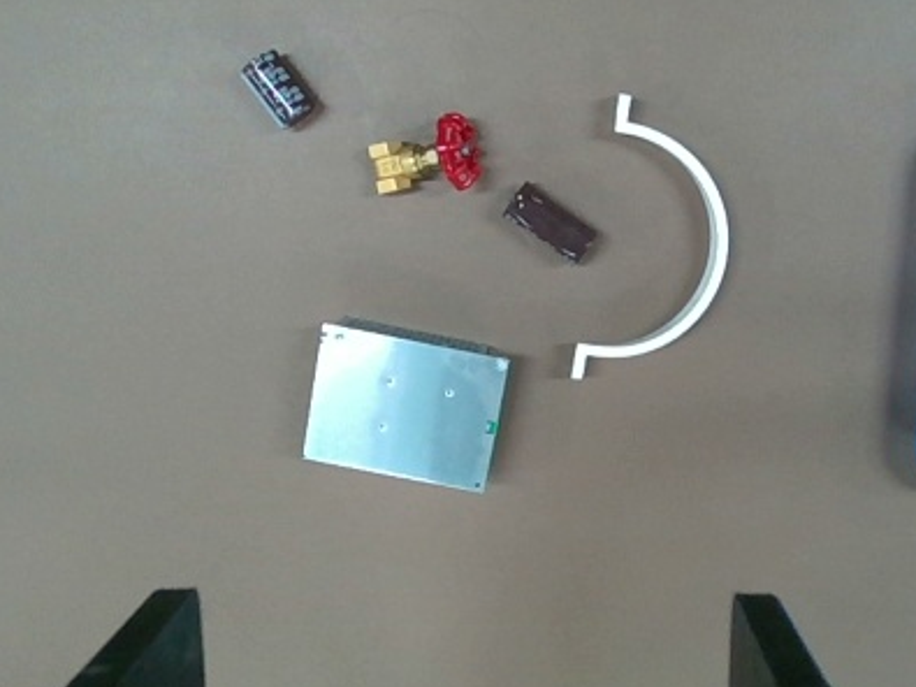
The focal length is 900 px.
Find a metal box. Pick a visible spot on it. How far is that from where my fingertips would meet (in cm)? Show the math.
Where the fingertips would meet: pixel (465, 642), depth ≈ 16.4 cm
Metal box: pixel (404, 407), depth ≈ 61.9 cm
Ahead = object depth - fingertip depth = 61.9 - 16.4 = 45.5 cm
Right of the fingertips ≈ -7.1 cm
Down from the fingertips ≈ 1.0 cm
Total distance = √(ahead² + right² + down²) = √(45.5² + (-7.1)² + 1.0²) = 46.1 cm
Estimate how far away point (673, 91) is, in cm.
62.0
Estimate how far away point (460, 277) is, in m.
0.643
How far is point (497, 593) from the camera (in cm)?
67.8
